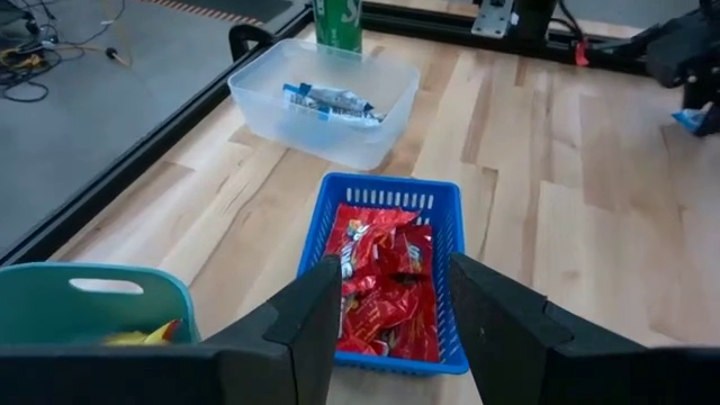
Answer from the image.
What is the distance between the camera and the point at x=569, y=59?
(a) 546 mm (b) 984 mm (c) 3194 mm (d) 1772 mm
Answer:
a
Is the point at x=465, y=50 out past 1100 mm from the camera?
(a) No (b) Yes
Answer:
a
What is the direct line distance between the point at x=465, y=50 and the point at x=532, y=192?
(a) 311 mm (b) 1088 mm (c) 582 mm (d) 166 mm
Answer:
a
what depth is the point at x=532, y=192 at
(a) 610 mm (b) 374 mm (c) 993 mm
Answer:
b
